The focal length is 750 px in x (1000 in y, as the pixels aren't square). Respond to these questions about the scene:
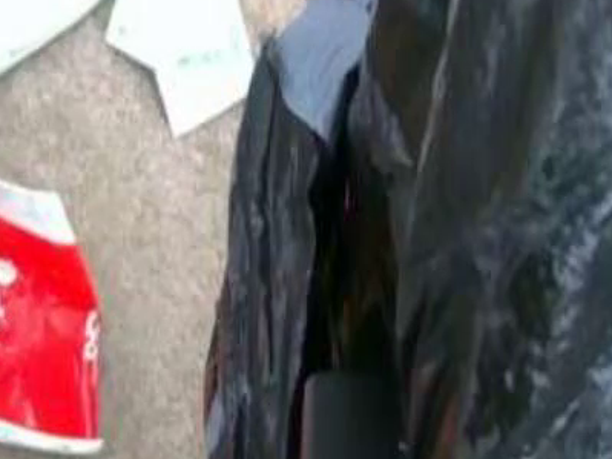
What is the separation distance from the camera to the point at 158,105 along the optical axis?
516 millimetres

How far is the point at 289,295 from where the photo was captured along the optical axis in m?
0.131

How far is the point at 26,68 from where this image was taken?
0.469m

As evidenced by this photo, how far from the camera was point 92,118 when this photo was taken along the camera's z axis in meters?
0.486

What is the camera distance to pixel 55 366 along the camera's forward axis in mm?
398

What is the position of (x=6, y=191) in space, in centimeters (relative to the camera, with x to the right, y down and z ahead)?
(-15.1, -1.4, 39.2)

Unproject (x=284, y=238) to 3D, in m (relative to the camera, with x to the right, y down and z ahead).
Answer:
(-0.003, 0.001, 0.133)

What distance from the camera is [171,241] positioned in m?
0.491

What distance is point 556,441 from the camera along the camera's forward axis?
8.5cm

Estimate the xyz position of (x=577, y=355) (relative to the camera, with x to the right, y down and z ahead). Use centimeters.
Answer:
(3.2, 1.1, 8.5)

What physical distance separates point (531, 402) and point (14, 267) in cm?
35.2

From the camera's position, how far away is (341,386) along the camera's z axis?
0.118 metres

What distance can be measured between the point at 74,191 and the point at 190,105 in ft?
0.321

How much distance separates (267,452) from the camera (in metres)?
0.134
